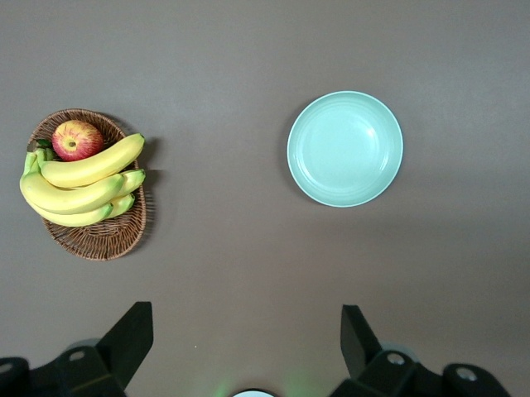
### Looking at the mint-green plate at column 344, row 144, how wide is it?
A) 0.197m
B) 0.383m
A) 0.197m

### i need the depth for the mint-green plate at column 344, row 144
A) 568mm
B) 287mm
A) 568mm

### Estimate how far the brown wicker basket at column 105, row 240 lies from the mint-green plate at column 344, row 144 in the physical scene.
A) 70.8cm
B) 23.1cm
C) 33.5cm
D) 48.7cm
D) 48.7cm

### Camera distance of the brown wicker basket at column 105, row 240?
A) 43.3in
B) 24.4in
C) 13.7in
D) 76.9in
B) 24.4in

